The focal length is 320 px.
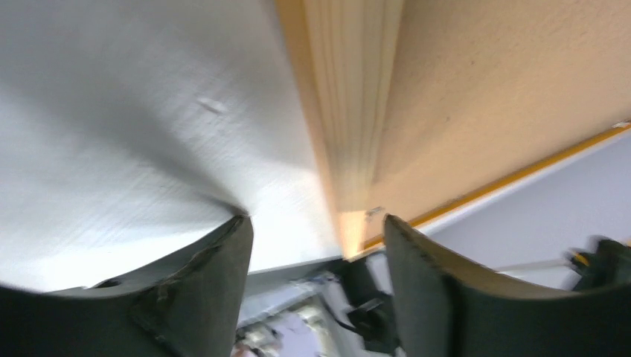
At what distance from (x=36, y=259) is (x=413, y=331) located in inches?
4.76

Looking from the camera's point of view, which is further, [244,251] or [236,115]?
[244,251]

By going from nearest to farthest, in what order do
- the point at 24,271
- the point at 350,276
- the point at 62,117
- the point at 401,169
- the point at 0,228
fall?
the point at 62,117, the point at 0,228, the point at 24,271, the point at 401,169, the point at 350,276

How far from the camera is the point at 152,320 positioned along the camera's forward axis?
63mm

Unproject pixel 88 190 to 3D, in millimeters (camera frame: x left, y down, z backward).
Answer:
(58, 2, -80)

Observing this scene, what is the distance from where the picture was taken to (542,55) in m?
0.122

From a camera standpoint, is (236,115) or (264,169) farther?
(264,169)

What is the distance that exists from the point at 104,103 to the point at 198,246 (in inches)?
2.14

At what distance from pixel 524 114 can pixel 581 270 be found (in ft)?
0.721

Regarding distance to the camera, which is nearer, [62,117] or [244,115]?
[62,117]

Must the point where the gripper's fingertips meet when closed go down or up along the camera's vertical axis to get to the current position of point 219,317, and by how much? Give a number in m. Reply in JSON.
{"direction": "down", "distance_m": 0.025}

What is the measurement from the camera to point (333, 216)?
0.208 meters

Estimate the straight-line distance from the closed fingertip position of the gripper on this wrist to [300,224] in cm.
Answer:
4.7

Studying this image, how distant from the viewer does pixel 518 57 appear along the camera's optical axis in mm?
115

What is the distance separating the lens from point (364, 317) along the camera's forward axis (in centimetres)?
51.3

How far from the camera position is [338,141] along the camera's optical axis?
11.5cm

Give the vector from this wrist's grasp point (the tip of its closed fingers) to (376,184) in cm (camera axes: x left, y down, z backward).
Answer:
(-3.3, -1.7, -3.3)

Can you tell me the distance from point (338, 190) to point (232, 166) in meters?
0.075

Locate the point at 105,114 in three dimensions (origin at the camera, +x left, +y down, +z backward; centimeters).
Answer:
(4.2, -1.3, -6.2)

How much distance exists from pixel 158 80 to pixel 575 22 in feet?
0.441

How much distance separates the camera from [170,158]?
84 mm

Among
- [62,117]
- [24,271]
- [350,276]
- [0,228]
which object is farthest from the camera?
[350,276]

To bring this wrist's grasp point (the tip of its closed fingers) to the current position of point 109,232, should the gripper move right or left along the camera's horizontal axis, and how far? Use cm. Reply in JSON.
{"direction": "left", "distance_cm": 6.7}

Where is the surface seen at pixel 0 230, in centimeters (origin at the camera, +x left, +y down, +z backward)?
(7.9, 1.2, -7.9)

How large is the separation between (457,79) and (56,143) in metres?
0.113

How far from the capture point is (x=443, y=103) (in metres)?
0.123

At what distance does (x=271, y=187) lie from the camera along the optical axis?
12.8cm
